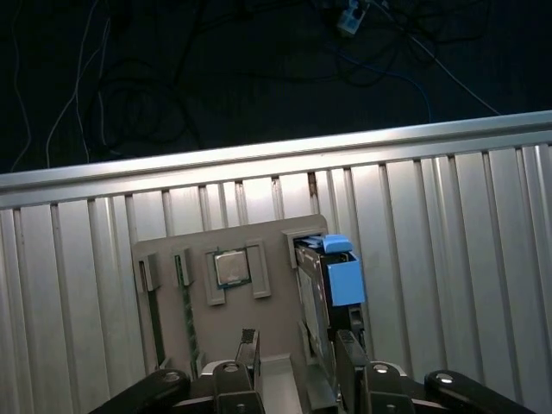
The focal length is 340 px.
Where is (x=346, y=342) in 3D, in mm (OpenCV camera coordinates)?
(26, 49, 127)

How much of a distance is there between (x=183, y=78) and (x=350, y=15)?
0.646 m

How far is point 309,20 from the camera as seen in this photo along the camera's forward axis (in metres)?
1.228

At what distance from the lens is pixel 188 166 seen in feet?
1.219

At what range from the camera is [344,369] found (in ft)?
0.400

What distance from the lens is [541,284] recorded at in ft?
1.251

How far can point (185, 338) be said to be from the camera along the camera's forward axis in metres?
0.355

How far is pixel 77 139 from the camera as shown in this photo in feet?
3.953

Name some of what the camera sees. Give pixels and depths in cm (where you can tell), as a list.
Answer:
- ribbed metal desk [448, 259]: 37.9 cm
- disk [314, 297]
- square processor chip [232, 267]: 35.2 cm
- grey holder [277, 310]: 36.0 cm

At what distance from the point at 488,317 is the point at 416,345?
0.289 ft

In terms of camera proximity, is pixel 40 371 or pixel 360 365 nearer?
pixel 360 365

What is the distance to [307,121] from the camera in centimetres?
123.0

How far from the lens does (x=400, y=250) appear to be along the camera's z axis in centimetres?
37.7

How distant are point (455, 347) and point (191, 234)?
1.038 feet

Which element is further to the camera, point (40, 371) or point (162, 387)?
point (40, 371)

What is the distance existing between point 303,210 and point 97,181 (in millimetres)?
227

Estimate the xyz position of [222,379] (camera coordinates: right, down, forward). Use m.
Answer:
(-0.016, 0.050, 0.101)

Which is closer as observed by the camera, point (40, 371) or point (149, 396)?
point (149, 396)
